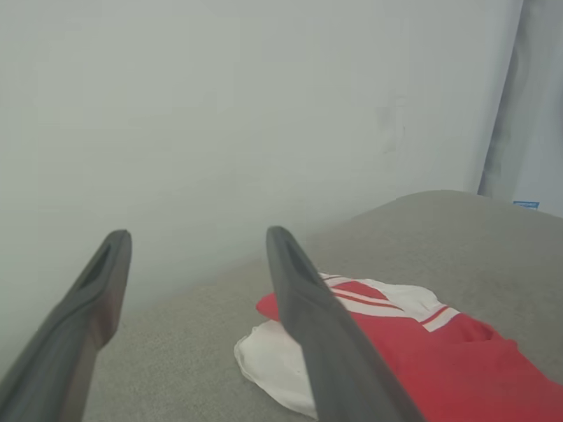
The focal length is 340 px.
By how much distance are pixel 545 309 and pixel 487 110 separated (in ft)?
2.95

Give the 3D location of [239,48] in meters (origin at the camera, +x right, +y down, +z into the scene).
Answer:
(-0.065, -0.254, 0.529)

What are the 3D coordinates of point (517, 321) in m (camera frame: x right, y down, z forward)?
(0.224, 0.107, 0.364)

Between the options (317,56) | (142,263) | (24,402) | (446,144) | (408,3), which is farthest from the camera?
(446,144)

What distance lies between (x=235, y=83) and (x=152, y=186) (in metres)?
0.21

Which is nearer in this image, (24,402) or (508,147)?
(24,402)

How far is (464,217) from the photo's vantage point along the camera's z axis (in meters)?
0.57

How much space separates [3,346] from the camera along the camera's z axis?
1.386ft

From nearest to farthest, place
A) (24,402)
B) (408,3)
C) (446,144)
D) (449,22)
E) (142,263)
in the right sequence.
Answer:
(24,402) < (142,263) < (408,3) < (449,22) < (446,144)

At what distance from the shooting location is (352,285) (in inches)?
13.22

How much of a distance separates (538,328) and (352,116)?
500 mm

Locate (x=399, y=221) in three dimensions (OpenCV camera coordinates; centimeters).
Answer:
(17.7, 1.7, 56.5)

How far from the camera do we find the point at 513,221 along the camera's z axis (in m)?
0.56

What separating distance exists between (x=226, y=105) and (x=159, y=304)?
12.87 inches

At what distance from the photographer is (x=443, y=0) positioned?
2.682 feet

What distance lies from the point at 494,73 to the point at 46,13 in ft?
3.73

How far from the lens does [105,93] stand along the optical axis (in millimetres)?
419

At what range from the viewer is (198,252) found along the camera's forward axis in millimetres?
595

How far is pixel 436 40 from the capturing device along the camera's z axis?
33.26 inches

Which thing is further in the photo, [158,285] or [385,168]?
[385,168]

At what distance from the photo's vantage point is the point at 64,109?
0.39 meters

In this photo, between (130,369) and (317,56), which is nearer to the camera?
(130,369)

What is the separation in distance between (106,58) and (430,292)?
469 mm
